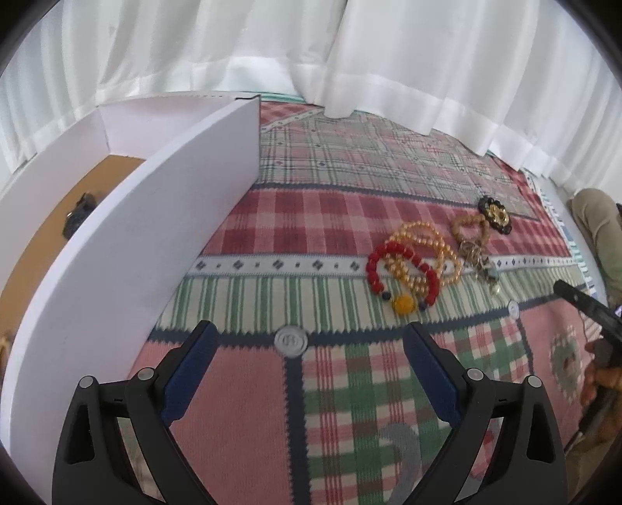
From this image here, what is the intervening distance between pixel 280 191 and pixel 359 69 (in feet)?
0.957

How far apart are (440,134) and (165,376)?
595 millimetres

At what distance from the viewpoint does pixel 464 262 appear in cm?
22.3

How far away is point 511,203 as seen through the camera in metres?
0.322

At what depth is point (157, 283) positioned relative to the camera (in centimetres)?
14.5

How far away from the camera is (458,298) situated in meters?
0.196

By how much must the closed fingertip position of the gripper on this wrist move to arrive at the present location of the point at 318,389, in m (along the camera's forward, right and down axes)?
(0.014, 0.007, 0.054)

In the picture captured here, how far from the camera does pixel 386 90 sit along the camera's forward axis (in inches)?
14.59

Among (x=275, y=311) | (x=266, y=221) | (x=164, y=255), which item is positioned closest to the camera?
(x=164, y=255)

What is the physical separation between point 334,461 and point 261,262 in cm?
16.4

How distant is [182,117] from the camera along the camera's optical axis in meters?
0.201

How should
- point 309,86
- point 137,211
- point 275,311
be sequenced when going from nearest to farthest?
point 137,211
point 275,311
point 309,86

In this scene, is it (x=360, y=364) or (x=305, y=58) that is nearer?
(x=360, y=364)

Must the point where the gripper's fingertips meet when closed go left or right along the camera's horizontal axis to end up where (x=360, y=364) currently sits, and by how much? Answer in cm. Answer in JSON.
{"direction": "right", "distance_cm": 3.8}

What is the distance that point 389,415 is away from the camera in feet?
0.445

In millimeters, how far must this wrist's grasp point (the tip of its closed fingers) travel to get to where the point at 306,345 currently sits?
41

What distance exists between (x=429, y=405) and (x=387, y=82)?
1.661 ft

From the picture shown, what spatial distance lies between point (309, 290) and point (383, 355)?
0.076 metres

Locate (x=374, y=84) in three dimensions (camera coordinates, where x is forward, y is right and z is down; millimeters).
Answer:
(366, 127, -337)

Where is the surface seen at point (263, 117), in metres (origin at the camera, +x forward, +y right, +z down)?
(0.358, -0.078, -0.242)

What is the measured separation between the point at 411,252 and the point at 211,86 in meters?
0.516

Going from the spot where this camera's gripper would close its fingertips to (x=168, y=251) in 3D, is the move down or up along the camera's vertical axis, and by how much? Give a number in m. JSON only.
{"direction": "up", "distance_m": 0.039}

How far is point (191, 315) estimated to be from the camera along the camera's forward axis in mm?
162

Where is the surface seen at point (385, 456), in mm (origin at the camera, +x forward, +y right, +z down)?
(117, 53, 138)

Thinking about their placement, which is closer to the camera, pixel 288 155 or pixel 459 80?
pixel 288 155

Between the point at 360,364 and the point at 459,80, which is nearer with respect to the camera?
the point at 360,364

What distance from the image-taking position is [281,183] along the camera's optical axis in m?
0.256
